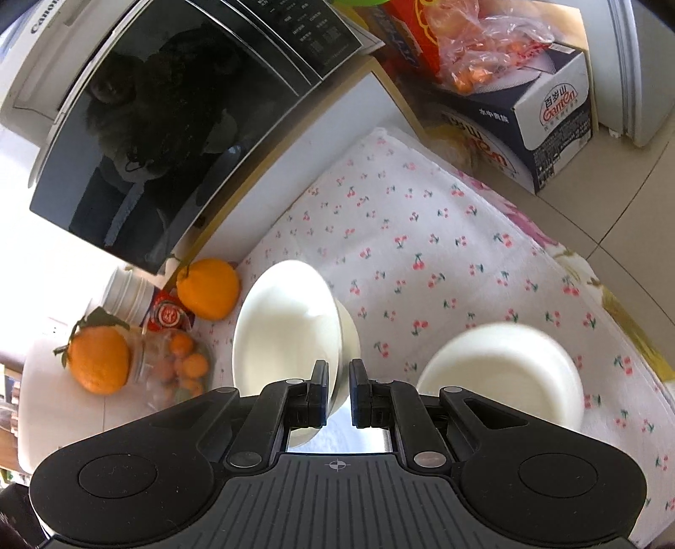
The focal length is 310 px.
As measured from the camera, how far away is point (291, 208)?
45.1 cm

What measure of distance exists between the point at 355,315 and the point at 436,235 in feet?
0.363

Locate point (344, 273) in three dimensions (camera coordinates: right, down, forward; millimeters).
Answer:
(6, -18, 337)

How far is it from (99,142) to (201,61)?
0.148 metres

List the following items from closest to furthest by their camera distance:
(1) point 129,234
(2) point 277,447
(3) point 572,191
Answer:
(2) point 277,447 < (1) point 129,234 < (3) point 572,191

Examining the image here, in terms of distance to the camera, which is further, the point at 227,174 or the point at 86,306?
the point at 86,306

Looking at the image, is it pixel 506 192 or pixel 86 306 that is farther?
pixel 506 192

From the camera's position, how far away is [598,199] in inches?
16.77

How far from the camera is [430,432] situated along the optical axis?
0.213 feet

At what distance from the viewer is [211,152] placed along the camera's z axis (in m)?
0.330

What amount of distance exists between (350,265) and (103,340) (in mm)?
320

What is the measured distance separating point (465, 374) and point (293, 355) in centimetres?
12.0

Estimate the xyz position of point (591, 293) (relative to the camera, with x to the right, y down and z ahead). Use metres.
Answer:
(0.188, 0.002, 0.178)

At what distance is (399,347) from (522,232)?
0.479 feet

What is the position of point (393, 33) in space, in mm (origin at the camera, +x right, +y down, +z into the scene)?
(100, -463, 421)

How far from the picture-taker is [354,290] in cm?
32.2

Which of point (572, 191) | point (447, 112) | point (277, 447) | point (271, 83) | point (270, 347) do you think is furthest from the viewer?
point (447, 112)

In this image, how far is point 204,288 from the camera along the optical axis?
1.295 ft

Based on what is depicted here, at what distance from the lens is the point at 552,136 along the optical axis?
1.363 feet

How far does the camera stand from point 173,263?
0.469 meters

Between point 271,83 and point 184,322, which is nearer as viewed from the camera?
point 271,83

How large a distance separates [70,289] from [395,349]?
515mm

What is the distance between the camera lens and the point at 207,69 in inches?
10.35
